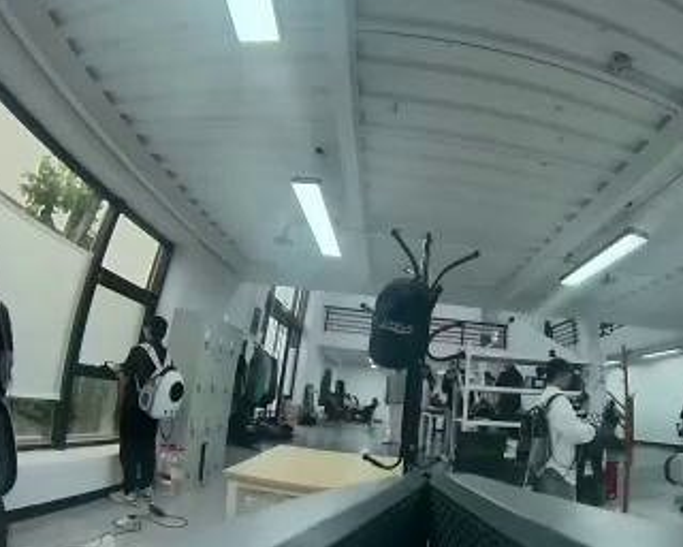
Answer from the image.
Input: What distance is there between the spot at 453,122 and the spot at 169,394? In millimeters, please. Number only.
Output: 3004
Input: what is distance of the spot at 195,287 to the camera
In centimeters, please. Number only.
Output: 384.5
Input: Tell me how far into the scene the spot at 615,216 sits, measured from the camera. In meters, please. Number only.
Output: 2.083
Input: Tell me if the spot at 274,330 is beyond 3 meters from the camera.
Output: Yes
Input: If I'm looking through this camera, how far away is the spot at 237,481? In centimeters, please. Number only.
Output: 146.9
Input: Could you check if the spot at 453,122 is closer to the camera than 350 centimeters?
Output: Yes
